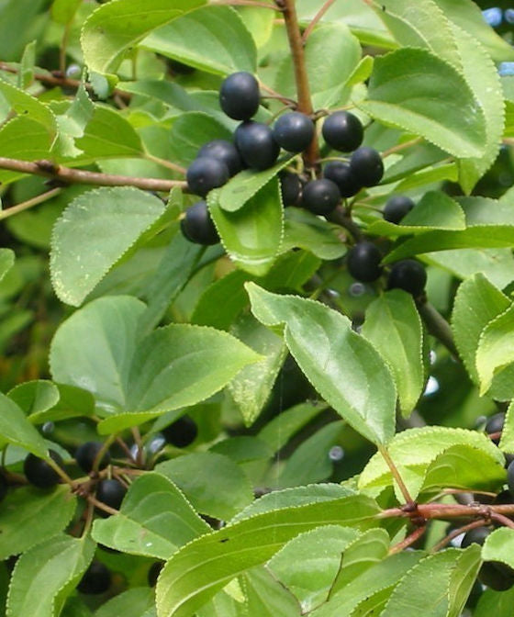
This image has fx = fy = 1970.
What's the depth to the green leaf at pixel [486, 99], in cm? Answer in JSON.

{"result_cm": 36.8}

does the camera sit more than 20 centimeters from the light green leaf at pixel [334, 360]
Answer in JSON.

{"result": true}

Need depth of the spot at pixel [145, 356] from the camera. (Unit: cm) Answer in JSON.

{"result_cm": 37.3}

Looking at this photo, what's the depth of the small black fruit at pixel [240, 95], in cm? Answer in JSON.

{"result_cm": 37.1}

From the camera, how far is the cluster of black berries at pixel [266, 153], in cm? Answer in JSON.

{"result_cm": 36.5}

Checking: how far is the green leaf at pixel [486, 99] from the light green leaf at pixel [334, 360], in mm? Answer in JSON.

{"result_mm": 76}

